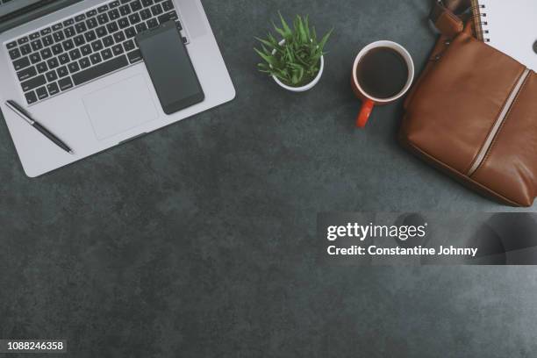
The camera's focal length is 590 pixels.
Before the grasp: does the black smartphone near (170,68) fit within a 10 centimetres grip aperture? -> Yep.
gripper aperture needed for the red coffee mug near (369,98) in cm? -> Best guess: 8.4 centimetres.
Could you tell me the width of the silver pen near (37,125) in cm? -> Approximately 0.9 centimetres.
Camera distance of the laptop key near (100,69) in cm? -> Approximately 90.9 centimetres.
